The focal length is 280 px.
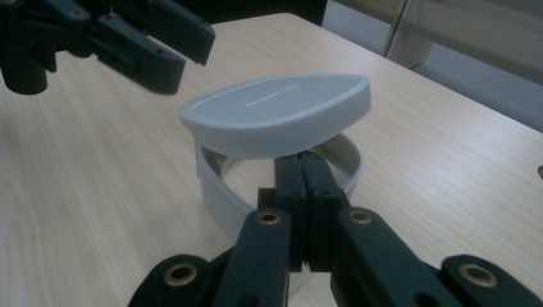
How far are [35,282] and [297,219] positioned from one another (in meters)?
0.202

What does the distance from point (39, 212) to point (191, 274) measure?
0.230 meters

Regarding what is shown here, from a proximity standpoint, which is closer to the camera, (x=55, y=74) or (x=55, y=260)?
(x=55, y=260)

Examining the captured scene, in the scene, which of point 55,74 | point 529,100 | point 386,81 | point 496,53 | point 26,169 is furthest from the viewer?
point 529,100

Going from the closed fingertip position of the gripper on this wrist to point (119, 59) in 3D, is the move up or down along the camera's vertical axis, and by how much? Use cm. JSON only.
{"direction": "up", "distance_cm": 5.2}

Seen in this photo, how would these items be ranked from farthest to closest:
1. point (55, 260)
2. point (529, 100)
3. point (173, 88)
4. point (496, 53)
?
point (529, 100) > point (496, 53) > point (55, 260) > point (173, 88)

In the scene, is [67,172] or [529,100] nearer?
[67,172]

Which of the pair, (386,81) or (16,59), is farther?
(386,81)

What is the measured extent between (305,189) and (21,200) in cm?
25.5

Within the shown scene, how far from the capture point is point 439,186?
0.274 meters

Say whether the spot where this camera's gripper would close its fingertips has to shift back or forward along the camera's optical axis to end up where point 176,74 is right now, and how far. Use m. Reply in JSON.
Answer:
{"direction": "forward", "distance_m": 0.024}

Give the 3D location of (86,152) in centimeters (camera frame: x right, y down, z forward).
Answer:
(-17.6, -0.2, 26.4)

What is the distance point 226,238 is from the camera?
21.4 centimetres

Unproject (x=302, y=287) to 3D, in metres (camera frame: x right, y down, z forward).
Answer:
(0.023, 0.092, 0.192)

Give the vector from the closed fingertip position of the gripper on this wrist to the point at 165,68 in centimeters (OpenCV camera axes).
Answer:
(-5.8, -4.9, 1.8)

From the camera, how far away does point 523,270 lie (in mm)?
216

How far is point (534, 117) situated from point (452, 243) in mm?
2035

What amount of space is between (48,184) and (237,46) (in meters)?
0.329

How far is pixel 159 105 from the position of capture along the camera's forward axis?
32.6cm

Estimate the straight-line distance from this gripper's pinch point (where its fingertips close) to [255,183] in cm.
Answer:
14.0

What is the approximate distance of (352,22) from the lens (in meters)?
2.233

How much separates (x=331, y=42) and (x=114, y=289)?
48.4cm

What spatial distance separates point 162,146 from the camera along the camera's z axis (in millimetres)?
279

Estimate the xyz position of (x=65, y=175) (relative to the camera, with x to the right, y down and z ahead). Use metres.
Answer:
(-0.180, 0.019, 0.243)

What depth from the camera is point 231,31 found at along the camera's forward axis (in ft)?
1.630

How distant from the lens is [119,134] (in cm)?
28.6

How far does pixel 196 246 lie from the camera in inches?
8.15
